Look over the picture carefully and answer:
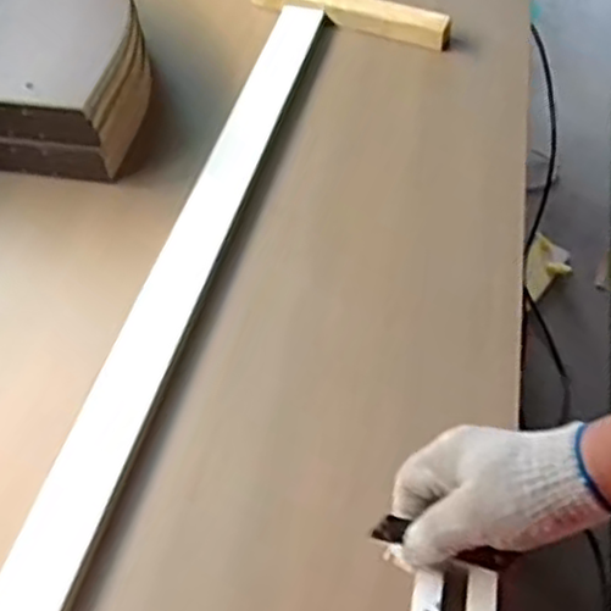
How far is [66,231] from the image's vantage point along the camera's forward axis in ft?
2.871

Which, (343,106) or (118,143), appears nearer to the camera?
(118,143)

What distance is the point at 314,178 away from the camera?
93.4 cm

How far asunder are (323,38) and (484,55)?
8.00 inches

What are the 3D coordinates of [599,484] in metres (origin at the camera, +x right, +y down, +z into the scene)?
(0.175, 0.105, 0.524)

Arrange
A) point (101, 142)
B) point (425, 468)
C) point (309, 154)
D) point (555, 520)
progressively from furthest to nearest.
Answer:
1. point (309, 154)
2. point (101, 142)
3. point (425, 468)
4. point (555, 520)

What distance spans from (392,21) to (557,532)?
0.695 m

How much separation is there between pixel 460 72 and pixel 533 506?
0.641 meters

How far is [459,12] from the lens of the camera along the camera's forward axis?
3.444ft

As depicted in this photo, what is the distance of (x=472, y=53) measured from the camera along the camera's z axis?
1.040 meters

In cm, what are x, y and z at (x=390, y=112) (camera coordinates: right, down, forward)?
(9.9, -22.3, 98.8)

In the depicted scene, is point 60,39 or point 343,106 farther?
point 343,106

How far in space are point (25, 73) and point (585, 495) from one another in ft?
2.118

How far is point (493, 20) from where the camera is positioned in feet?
3.483

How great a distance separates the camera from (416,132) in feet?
3.225

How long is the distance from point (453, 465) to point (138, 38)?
0.650 m

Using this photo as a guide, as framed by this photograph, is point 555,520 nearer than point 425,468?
Yes

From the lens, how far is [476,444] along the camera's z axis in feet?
1.839

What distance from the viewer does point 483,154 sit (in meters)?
0.988

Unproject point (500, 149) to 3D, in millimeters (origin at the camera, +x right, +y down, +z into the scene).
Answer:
(227, -181, 989)

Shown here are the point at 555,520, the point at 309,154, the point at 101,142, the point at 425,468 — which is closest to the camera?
the point at 555,520

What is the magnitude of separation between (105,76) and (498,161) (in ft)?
1.453

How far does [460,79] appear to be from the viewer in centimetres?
102.2
